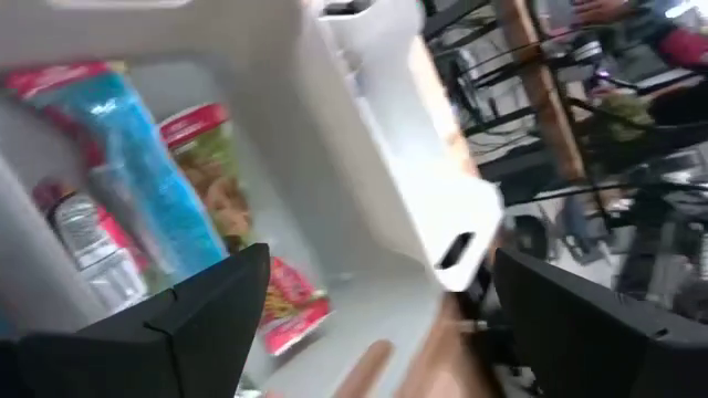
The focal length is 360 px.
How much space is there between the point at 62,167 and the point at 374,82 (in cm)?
22.7

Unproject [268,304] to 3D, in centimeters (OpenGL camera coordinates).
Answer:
(-4.5, -5.2, -18.0)

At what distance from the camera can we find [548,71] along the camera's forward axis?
3.876 ft

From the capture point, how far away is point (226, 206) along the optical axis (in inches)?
7.09

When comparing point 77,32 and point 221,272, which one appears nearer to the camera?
point 221,272

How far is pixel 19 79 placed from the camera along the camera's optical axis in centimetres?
13.7

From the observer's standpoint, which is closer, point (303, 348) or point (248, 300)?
point (248, 300)

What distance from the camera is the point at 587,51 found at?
43.20 inches

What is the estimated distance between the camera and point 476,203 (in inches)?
11.14

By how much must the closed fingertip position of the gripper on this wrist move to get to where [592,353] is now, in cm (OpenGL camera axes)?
(3.5, -1.0, 4.1)

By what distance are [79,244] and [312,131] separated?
124 mm

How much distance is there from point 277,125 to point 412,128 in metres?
0.12

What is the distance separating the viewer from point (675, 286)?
317mm

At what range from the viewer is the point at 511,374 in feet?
1.24

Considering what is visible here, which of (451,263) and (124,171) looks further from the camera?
(451,263)

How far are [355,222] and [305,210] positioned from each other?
0.04m

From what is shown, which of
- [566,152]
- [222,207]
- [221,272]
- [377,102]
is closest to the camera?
[221,272]

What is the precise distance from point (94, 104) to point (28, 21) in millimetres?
36

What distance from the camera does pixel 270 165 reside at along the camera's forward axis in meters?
0.22

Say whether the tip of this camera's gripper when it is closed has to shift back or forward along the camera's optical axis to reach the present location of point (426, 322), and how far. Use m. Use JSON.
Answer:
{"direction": "forward", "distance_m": 0.070}

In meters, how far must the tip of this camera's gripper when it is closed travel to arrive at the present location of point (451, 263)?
0.14

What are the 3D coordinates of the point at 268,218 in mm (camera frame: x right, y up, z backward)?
(-52, -9, -210)

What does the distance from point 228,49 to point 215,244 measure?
11.6 centimetres

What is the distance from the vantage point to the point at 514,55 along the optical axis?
1183mm

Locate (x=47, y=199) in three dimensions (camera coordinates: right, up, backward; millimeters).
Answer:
(-120, 1, -137)

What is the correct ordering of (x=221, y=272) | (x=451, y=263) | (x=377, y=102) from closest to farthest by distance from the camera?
(x=221, y=272) < (x=451, y=263) < (x=377, y=102)

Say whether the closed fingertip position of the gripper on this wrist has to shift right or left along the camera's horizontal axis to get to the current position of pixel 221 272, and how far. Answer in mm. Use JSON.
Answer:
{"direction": "left", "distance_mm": 41}
